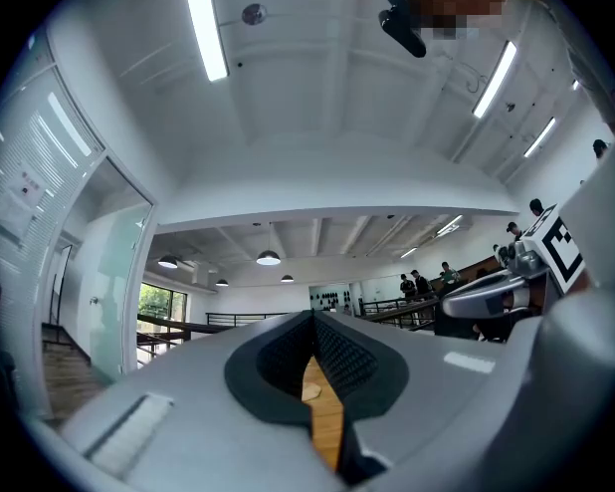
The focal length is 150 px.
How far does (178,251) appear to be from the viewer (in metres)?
4.14

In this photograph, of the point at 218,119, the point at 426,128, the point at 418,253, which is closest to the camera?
the point at 218,119

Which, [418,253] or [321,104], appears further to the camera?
[418,253]

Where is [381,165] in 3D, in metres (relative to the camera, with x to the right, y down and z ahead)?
(1.110, -1.198, 1.934)

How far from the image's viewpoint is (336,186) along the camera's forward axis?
174.2cm

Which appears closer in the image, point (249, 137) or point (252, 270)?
point (249, 137)

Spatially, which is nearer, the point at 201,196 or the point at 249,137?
the point at 201,196

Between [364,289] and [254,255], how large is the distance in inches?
200.60

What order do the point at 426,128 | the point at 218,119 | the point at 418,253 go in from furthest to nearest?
1. the point at 418,253
2. the point at 426,128
3. the point at 218,119

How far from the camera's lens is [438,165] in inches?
80.82

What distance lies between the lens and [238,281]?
659.2cm

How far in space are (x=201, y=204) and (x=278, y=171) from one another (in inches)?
42.80

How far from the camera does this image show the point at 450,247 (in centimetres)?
469.0

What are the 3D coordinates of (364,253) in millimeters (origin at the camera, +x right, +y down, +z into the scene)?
(2767, 373, 6980)

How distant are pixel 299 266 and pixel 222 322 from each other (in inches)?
176.48

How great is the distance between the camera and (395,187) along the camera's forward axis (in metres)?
1.77

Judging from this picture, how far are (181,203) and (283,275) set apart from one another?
215.25 inches

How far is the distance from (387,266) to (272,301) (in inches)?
222.69

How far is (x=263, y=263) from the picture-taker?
10.568 feet

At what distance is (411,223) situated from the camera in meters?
4.71

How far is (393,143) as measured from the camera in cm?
218.4

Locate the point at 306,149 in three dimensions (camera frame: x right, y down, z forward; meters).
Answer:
(-0.028, -1.457, 2.029)

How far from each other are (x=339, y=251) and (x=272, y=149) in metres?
5.60
